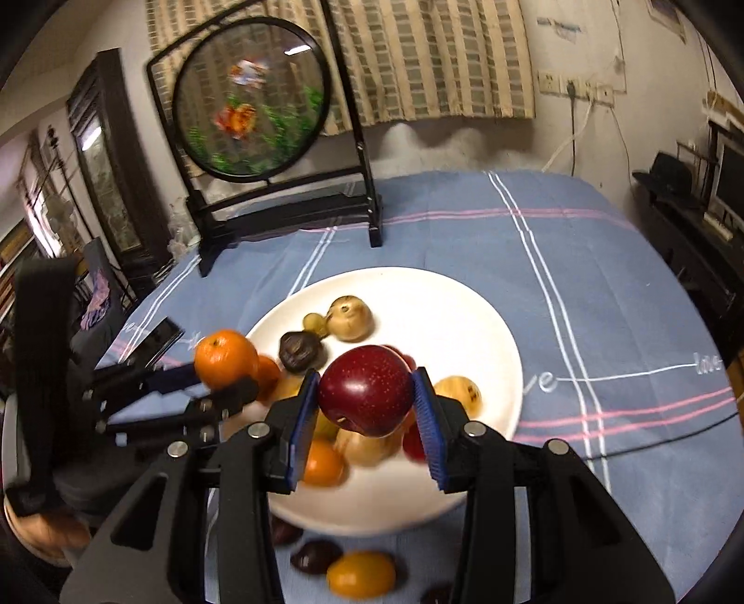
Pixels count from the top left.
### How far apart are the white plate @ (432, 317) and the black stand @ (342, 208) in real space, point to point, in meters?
0.274 m

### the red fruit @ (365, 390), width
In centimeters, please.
3.5 cm

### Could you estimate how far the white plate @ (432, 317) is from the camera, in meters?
0.272 m

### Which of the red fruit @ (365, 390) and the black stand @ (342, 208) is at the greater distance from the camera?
The black stand

